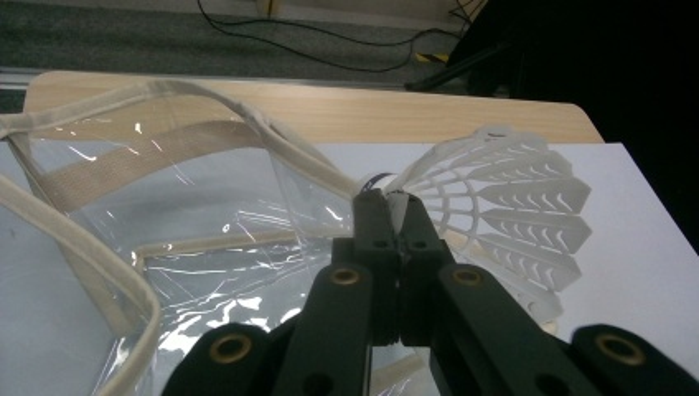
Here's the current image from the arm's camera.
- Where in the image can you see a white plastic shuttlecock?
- (501,215)
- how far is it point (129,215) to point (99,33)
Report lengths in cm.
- I get 119.2 cm.
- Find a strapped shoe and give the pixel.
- I can't see the strapped shoe here.
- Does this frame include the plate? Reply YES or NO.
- NO.
